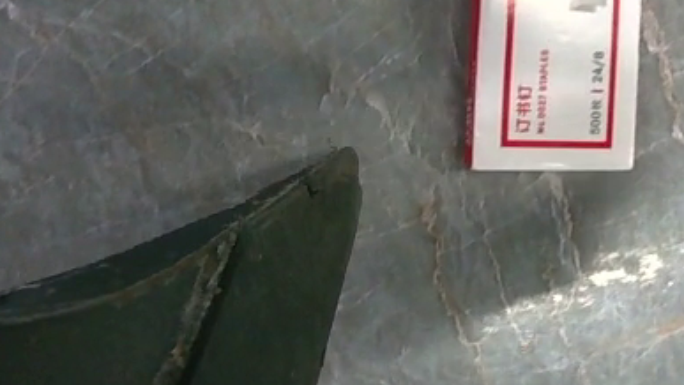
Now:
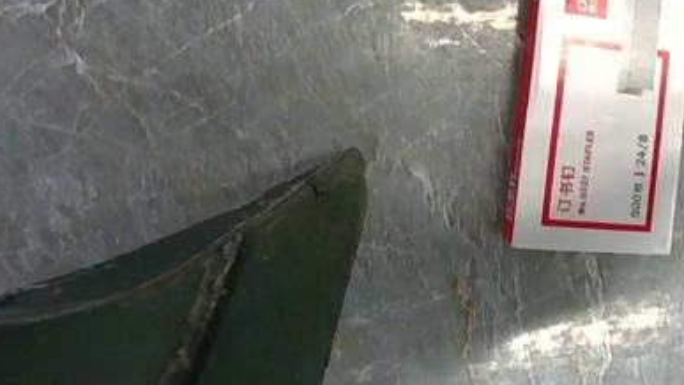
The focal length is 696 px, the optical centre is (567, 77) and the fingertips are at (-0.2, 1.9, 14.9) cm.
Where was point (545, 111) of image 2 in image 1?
[498, 34]
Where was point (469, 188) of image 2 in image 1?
[427, 115]
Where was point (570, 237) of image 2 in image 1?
[530, 157]
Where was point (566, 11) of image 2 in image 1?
out of view
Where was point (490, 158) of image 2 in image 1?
[446, 84]
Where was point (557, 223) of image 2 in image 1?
[517, 144]
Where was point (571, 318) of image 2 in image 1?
[539, 238]
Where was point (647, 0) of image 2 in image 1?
out of view
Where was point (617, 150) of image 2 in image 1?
[573, 69]
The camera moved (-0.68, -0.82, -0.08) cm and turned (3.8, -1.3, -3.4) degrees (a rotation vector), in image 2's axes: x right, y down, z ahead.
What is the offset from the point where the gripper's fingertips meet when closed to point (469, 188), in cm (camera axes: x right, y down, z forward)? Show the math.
In image 1: (427, 115)
Lens distortion: small
Without the rotation = (427, 115) rotated by (-3.8, 1.3, 3.4) degrees = (439, 153)
Shift in y = 153 − 188 = -35 px
Pixels from centre = 153 − 77 = 76 px
Depth = (focal length × move down − pixels from centre × move ahead) / shift = (696 × (-0.82) − 76 × (-0.08)) / (-35) = (-570.72 − (-6.08)) / (-35) = -564.64 / (-35) = 16.1 cm
Right of the camera = (x − centre x) × depth / focal length = (469 − 567) × 16.1 / 696 = -2.3 cm
Down from the camera = (y − centre y) × depth / focal length = (188 − 77) × 16.1 / 696 = 2.6 cm
Offset = (right, down, depth) − fingertips = (-2.3, 2.6, 16.1) − (-0.2, 1.9, 14.9) = (-2.1, 0.7, 1.2) cm
Between the fingers? maybe
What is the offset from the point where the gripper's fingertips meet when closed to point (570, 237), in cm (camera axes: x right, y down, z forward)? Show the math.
In image 1: (530, 157)
Lens distortion: small
Without the rotation = (530, 157) rotated by (-3.8, 1.3, 3.4) degrees = (539, 202)
Shift in y = 202 − 237 = -35 px
Pixels from centre = 202 − 77 = 125 px
Depth = (focal length × move down − pixels from centre × move ahead) / shift = (696 × (-0.82) − 125 × (-0.08)) / (-35) = (-570.72 − (-10)) / (-35) = -560.72 / (-35) = 16.0 cm
Right of the camera = (x − centre x) × depth / focal length = (570 − 567) × 16.0 / 696 = 0.1 cm
Down from the camera = (y − centre y) × depth / focal length = (237 − 77) × 16.0 / 696 = 3.7 cm
Offset = (right, down, depth) − fingertips = (0.1, 3.7, 16.0) − (-0.2, 1.9, 14.9) = (0.3, 1.8, 1.1) cm
Between the fingers? no
